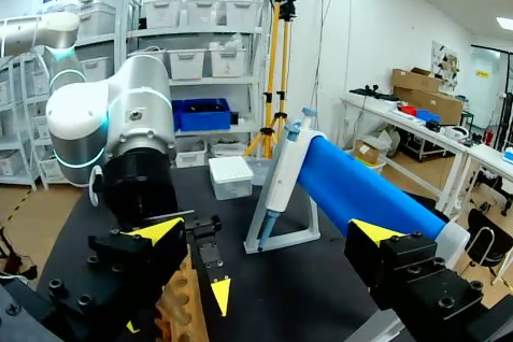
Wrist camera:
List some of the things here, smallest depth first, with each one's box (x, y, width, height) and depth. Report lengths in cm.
blue roll: [298, 137, 147, 102]; 21.6 cm
white storage bin: [209, 156, 45, 44]; 57.7 cm
white storage bin: [77, 2, 39, 39]; 124.2 cm
white table: [342, 92, 126, 124]; 127.9 cm
white storage bin: [141, 0, 41, 28]; 140.5 cm
white storage bin: [81, 57, 31, 25]; 140.7 cm
white storage bin: [185, 0, 34, 27]; 152.6 cm
white storage bin: [167, 49, 38, 31]; 154.2 cm
white storage bin: [225, 0, 34, 31]; 160.6 cm
blue plastic bin: [416, 109, 25, 14]; 164.6 cm
white storage bin: [210, 48, 36, 29]; 165.7 cm
blue plastic bin: [180, 98, 51, 33]; 170.7 cm
white storage bin: [175, 138, 31, 30]; 186.6 cm
cardboard box: [353, 140, 27, 26]; 209.0 cm
cardboard box: [394, 87, 70, 38]; 232.8 cm
cardboard box: [391, 68, 50, 24]; 260.9 cm

